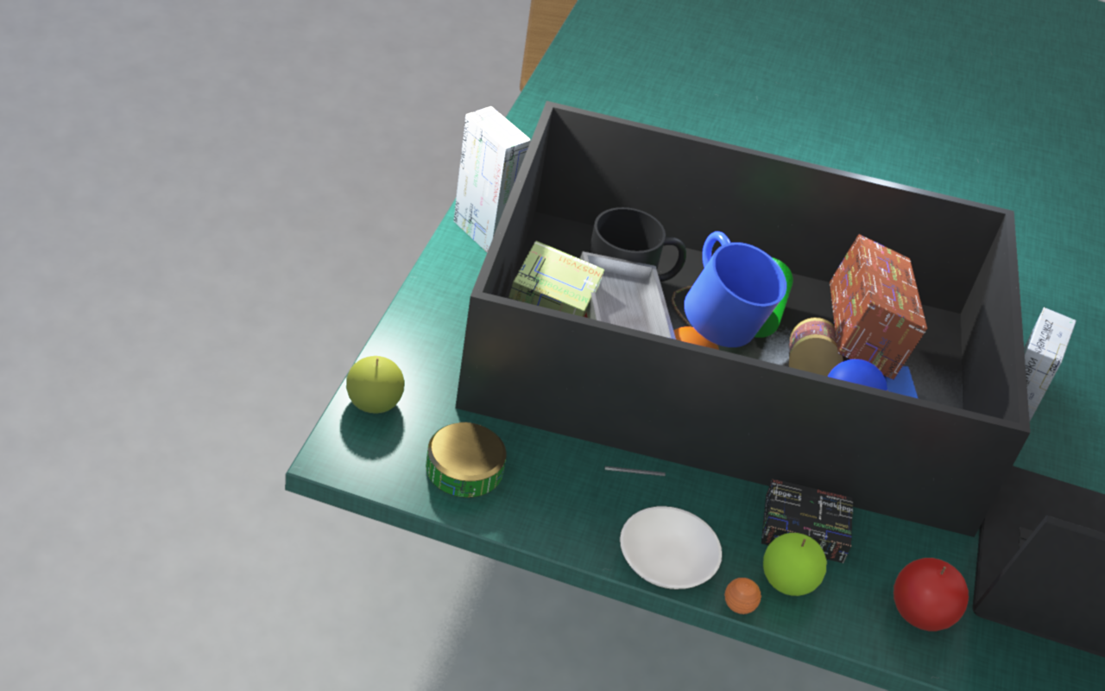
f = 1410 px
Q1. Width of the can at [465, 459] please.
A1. ~0.08 meters

